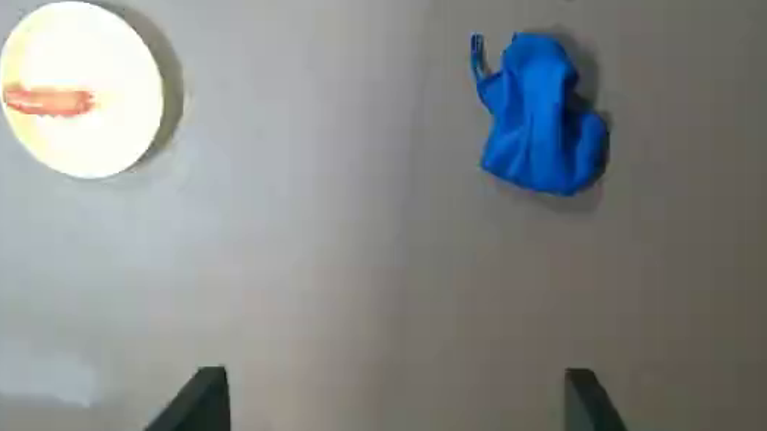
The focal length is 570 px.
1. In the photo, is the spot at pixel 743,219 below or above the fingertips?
In the photo, the spot at pixel 743,219 is above the fingertips.
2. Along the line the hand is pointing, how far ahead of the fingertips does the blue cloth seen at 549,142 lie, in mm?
The blue cloth seen at 549,142: 393 millimeters.
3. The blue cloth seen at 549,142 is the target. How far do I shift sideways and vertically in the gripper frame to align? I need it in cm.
Move the gripper 12 centimeters to the right and 4 centimeters up.
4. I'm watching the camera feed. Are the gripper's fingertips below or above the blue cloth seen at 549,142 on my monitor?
The gripper's fingertips appear below the blue cloth seen at 549,142 in the photo.
